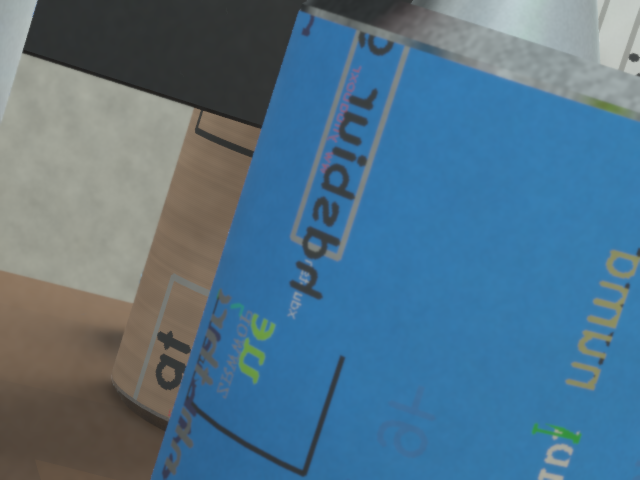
Q1. distance from camera to the spot at (600, 435), in m? Leave out the unit.
A1. 0.209

Q2. Which would the camera see as farther away: the spot at (186, 138) or the spot at (435, 245)?
A2. spot at (186, 138)

Q3. Estimate the camera's range to the spot at (305, 245). (in m) Leave out the unit.
A3. 0.210

